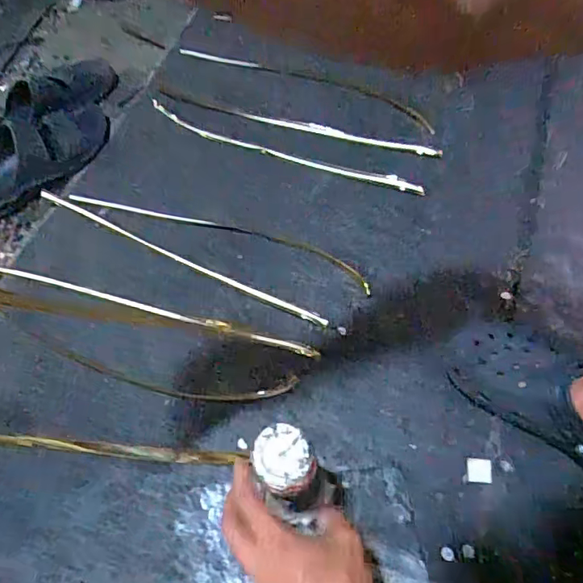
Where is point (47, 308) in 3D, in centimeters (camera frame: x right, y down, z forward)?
(-32.4, 2.2, 67.1)

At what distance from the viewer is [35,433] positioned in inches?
23.22

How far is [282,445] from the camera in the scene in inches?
16.13

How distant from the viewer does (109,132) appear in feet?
2.532

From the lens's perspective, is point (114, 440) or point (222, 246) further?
point (222, 246)

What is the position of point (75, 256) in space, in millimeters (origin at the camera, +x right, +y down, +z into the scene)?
(-311, -51, 721)

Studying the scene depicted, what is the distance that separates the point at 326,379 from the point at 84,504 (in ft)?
0.980

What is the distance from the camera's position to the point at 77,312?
2.187 feet

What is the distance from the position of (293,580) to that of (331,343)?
30.1cm

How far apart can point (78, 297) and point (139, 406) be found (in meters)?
0.181

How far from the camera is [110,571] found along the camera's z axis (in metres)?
0.521

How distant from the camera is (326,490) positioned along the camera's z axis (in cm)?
49.4

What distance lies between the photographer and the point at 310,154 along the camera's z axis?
810 millimetres

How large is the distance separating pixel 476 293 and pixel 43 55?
2.797ft

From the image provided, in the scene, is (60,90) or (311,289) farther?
(60,90)

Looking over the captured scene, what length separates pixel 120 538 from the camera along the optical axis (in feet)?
1.765

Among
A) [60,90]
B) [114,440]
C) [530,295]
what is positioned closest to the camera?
[114,440]

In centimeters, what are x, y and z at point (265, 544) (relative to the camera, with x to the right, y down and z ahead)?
(-2.0, 19.0, 39.2)

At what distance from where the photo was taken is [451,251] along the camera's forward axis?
70.4 cm

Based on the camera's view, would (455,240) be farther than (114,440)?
Yes

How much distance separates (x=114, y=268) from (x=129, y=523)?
32.8 cm

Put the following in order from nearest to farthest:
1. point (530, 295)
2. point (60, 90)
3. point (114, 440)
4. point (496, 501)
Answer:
point (496, 501)
point (114, 440)
point (530, 295)
point (60, 90)

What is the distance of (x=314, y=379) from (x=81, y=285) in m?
0.342
